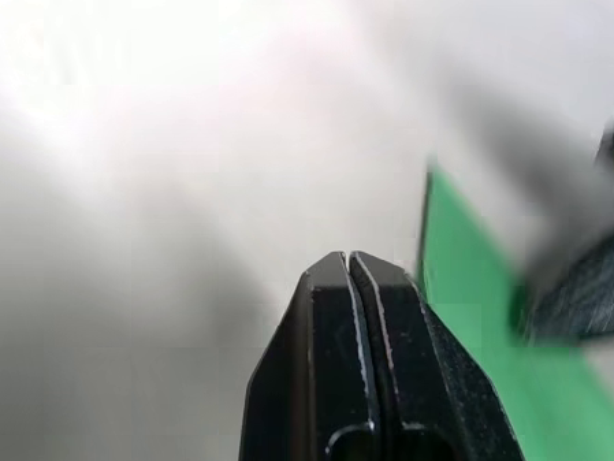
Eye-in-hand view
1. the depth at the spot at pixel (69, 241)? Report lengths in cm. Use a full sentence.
From the lens, the spot at pixel (69, 241) is about 13.9 cm away.
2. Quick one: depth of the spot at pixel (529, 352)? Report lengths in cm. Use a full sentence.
Relative to the camera, the spot at pixel (529, 352) sits at a depth of 16.7 cm.
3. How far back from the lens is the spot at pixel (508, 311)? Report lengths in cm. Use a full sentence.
In this image, the depth of the spot at pixel (508, 311) is roughly 17.2 cm.
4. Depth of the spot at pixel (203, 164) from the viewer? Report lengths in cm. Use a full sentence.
As far as I can tell, the spot at pixel (203, 164) is 16.4 cm from the camera.
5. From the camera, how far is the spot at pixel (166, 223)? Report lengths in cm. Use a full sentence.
The distance between the lens and the spot at pixel (166, 223) is 14.9 cm.
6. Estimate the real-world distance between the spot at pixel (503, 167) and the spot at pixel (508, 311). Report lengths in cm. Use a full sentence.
Measured point to point, the spot at pixel (503, 167) and the spot at pixel (508, 311) are 6.1 cm apart.
